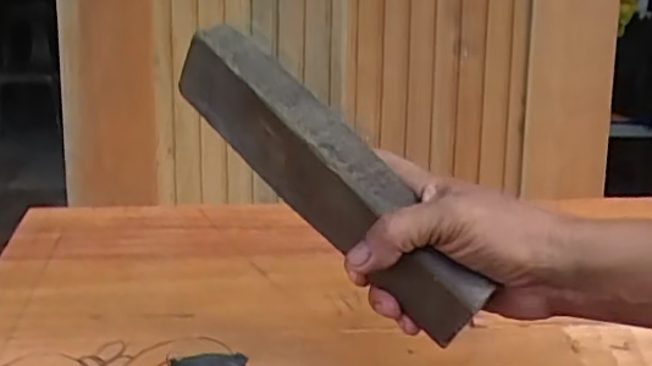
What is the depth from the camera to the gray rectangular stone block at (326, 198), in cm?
44.3
